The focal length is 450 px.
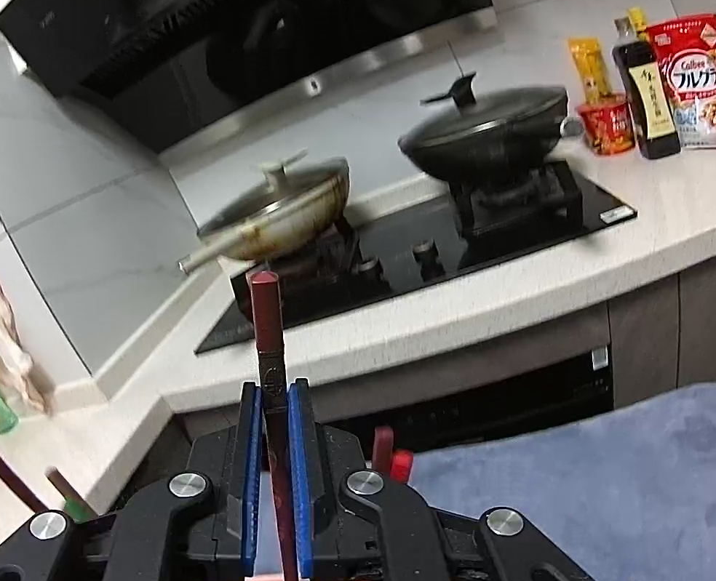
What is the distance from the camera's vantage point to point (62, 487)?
0.181 meters

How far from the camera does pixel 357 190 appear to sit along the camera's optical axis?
108.9 centimetres

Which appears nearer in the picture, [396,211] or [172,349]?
[172,349]

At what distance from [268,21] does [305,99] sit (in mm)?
212

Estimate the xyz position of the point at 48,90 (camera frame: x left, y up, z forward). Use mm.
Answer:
(621, 423, 702)

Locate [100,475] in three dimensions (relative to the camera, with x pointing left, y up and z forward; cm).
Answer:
(33.4, -25.3, 49.5)

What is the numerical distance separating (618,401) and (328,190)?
0.590 metres

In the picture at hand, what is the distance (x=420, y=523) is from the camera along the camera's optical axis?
0.072 m

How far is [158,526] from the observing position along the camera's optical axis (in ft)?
0.206

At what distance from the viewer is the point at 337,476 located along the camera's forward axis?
8.6 centimetres

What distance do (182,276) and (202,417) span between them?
475 millimetres

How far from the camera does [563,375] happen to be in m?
0.584

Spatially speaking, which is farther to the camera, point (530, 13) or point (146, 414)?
point (530, 13)

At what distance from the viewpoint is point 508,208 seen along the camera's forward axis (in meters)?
0.744

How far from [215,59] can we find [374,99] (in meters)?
0.372

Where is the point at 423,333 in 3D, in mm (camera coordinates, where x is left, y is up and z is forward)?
(-83, -53, 558)

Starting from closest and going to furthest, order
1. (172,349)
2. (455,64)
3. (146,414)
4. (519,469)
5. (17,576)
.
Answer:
(17,576) < (519,469) < (146,414) < (172,349) < (455,64)

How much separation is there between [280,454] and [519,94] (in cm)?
71.2

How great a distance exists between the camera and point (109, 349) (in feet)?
2.449

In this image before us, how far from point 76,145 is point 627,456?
1.052 metres

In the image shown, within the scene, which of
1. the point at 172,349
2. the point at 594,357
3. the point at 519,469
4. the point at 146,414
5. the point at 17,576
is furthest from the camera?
the point at 172,349

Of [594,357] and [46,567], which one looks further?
[594,357]

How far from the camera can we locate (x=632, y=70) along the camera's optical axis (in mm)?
635
